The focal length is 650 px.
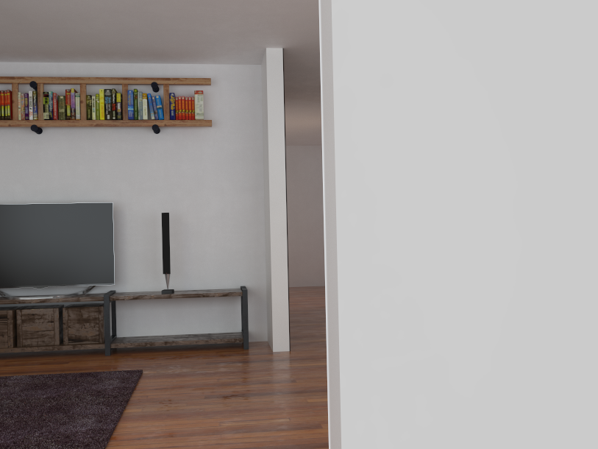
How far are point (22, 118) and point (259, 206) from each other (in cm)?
214

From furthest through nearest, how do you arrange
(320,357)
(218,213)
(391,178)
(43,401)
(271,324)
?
(218,213) → (271,324) → (320,357) → (43,401) → (391,178)

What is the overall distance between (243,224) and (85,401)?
245cm

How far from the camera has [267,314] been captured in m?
5.85

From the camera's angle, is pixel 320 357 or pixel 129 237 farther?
pixel 129 237

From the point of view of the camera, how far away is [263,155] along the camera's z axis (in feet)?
19.3

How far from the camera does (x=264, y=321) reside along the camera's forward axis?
19.4 feet

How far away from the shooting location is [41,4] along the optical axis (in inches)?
168

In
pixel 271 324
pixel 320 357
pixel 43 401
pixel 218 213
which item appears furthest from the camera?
pixel 218 213

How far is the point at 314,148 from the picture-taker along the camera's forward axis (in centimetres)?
1164

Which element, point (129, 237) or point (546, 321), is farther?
point (129, 237)

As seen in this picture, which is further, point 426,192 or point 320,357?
point 320,357

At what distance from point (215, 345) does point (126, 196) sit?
1.53 meters

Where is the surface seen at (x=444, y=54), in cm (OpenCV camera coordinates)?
(21, -25, 96)

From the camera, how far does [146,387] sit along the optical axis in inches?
166

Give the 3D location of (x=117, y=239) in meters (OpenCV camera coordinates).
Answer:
(-1.60, 0.13, 5.74)

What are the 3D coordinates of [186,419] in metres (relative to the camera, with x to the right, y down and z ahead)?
(-0.60, 1.04, 3.46)

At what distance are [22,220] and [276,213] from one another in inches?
83.9

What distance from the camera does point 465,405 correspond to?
96 cm

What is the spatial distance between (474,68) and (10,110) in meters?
5.28

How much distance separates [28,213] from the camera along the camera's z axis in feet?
17.9

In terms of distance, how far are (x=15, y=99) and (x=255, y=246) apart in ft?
7.88

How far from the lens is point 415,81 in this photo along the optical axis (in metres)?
0.96
